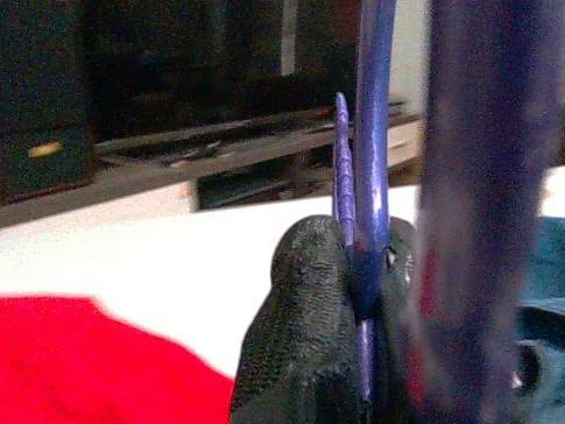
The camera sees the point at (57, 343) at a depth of 0.385 m.
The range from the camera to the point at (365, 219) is 0.078 m.
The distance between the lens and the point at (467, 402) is 0.060 m.
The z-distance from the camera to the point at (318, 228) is 0.081 m.
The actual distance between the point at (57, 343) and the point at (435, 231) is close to 0.396 m.
